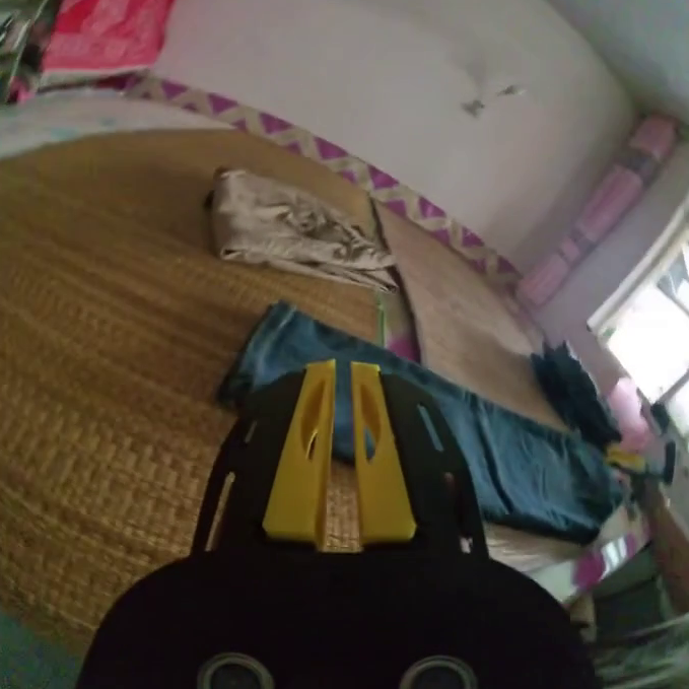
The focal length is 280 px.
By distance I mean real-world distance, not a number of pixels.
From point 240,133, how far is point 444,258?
1.283 meters

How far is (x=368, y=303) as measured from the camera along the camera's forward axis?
54.2 centimetres

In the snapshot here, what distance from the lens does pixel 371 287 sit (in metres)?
0.594

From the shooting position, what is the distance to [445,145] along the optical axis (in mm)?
1500

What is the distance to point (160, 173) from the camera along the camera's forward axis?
50.1 centimetres

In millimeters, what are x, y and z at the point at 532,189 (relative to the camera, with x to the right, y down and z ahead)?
(1333, -1131, 1624)

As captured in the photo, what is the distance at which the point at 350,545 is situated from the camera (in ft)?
0.697

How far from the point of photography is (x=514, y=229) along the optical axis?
182.1 centimetres

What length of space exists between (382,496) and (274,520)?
0.091ft

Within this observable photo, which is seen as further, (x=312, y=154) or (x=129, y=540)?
(x=312, y=154)

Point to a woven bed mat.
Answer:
[59, 322]

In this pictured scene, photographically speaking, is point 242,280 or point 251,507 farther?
point 242,280

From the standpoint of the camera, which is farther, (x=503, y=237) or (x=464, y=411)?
(x=503, y=237)

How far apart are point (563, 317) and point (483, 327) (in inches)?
51.07

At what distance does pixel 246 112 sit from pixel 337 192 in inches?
35.19

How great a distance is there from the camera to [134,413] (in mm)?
197

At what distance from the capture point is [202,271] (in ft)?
1.175

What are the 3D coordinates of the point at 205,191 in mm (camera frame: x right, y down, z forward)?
(-298, -332, 528)
